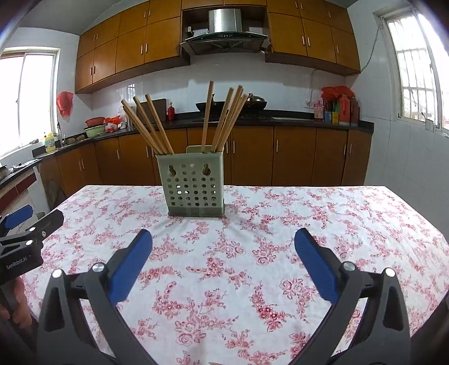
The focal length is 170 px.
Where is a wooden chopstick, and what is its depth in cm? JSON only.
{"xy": [206, 113], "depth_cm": 25.0}
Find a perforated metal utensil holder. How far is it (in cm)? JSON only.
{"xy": [190, 176], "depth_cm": 33.1}
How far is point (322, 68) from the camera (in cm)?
146.2
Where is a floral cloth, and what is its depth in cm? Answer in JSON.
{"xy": [225, 290], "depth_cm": 20.0}
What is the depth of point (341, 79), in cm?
154.3
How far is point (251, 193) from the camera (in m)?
0.466
